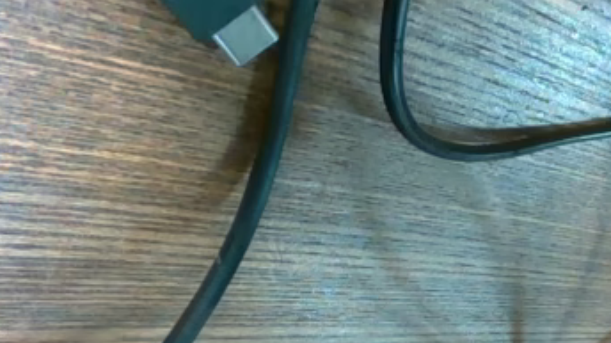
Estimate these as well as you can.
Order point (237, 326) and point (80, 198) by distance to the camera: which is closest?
point (80, 198)
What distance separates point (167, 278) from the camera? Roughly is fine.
11cm
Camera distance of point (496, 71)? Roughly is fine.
11cm
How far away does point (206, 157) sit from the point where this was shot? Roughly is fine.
10cm
